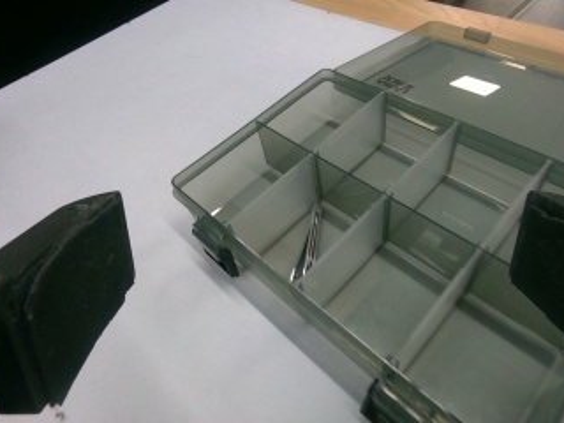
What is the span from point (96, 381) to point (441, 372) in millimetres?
165

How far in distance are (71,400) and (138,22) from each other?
424mm

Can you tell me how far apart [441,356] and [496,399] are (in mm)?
26

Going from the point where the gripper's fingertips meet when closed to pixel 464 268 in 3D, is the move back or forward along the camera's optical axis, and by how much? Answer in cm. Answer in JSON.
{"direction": "forward", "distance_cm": 3.9}

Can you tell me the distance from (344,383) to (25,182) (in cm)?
28.1

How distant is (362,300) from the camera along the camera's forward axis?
0.194 m

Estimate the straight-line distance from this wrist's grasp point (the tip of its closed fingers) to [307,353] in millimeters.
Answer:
92

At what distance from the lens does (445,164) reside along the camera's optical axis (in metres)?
0.220

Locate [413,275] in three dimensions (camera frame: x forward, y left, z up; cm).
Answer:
(19.7, -6.9, -3.4)

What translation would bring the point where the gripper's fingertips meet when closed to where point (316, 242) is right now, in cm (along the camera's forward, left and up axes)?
(10.9, -0.8, -1.1)

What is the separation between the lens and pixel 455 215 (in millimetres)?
215

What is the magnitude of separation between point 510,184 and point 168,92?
0.926 feet

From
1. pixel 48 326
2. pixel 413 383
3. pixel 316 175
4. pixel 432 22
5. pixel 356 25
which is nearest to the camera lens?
pixel 48 326

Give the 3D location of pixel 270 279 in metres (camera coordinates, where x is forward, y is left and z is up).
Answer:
(0.176, 0.005, -0.031)

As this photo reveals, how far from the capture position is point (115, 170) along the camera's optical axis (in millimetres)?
291

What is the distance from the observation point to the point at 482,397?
15.7cm

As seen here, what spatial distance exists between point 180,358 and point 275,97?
0.208 meters

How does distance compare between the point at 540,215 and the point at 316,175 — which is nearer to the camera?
the point at 540,215

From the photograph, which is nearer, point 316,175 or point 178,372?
point 178,372

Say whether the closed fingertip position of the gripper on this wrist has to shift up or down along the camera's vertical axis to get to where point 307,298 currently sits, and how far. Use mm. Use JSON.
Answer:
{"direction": "down", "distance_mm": 29}

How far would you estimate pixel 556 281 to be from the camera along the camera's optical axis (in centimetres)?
7.5

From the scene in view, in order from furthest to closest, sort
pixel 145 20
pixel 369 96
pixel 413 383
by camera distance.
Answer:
pixel 145 20
pixel 369 96
pixel 413 383

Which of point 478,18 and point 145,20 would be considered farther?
point 145,20

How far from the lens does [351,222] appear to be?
22.3 cm

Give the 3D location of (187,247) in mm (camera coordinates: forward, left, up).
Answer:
(233, 57, -22)

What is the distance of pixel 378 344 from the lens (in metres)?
0.179

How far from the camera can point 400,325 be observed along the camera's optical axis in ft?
0.601
